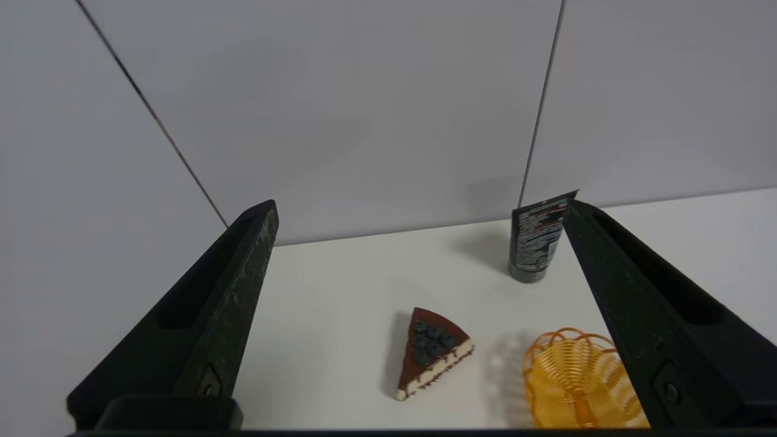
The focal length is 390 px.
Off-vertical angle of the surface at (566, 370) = 54°
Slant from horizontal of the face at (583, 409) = 2°
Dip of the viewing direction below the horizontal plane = 49°
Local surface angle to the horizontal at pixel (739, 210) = 0°
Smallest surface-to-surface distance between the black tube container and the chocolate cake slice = 4.4 inches
